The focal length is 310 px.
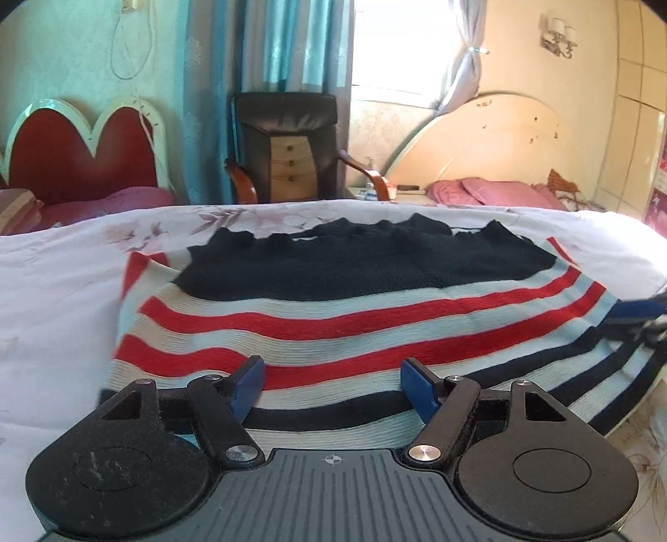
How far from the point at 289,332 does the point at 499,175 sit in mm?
1998

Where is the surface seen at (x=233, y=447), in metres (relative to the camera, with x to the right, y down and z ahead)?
(-0.024, 0.037, 0.064)

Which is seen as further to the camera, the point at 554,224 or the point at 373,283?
the point at 554,224

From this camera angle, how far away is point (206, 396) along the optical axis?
8.6 centimetres

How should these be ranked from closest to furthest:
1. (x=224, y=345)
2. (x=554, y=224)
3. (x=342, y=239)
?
(x=224, y=345) → (x=342, y=239) → (x=554, y=224)

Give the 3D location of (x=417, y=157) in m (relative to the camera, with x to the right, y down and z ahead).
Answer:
(0.455, -0.722, 1.559)

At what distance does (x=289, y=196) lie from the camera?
1225mm

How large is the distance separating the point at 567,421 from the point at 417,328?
13.1 centimetres

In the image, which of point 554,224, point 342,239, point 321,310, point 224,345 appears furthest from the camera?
point 554,224

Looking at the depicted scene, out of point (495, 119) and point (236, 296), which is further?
point (495, 119)

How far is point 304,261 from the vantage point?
0.257 m

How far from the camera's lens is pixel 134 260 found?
0.697ft

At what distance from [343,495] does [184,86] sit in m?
1.459

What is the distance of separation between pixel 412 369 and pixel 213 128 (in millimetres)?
1383

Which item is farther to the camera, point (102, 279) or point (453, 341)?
point (102, 279)

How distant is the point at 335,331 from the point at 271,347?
0.130 feet

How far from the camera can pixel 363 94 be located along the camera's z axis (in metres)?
1.336

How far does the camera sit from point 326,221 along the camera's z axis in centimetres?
33.9

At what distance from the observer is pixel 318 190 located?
4.207 ft

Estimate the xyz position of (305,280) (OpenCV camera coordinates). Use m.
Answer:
(-0.021, -0.007, 0.233)

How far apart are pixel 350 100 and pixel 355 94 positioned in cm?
15.5

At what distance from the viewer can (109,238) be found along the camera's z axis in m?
0.282

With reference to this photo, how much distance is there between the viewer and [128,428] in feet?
0.199
